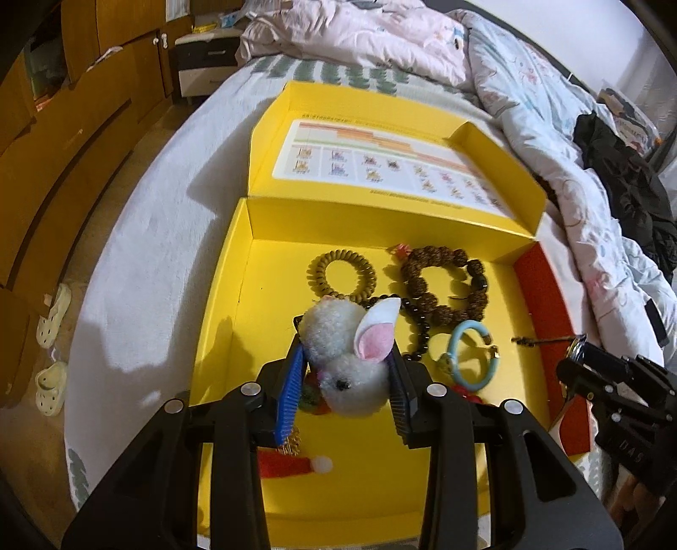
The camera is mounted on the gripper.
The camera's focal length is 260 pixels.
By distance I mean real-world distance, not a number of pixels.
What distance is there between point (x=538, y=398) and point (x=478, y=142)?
38.9 cm.

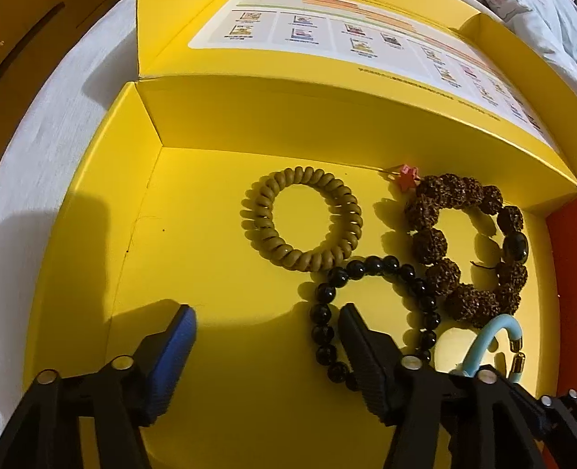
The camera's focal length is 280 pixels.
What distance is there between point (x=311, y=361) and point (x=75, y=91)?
25.6 cm.

